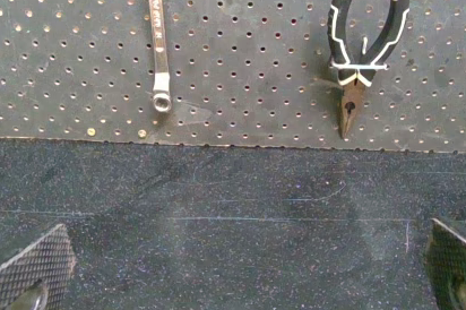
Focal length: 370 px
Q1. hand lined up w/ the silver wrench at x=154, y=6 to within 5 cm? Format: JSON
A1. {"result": false}

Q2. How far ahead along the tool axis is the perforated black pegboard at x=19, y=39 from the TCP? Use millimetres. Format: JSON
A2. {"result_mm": 242}

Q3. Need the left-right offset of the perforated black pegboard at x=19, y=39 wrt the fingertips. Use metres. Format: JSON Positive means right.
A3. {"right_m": -0.216}

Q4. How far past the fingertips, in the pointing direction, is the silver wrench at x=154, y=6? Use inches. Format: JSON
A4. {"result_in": 9.5}

